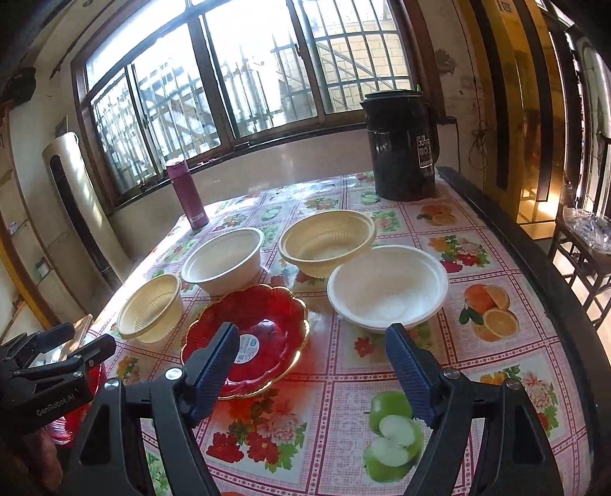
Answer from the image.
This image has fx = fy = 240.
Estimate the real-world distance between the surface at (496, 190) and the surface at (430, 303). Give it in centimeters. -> Roughly 143.0 centimeters.
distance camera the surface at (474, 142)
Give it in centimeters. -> Somewhere near 106.4 centimeters.
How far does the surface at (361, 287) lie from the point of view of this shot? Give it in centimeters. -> Somewhere near 28.3 centimeters.
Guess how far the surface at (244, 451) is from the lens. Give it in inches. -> About 5.9 inches.
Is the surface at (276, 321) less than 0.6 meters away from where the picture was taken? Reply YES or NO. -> YES
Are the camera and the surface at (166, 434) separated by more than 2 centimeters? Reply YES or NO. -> YES
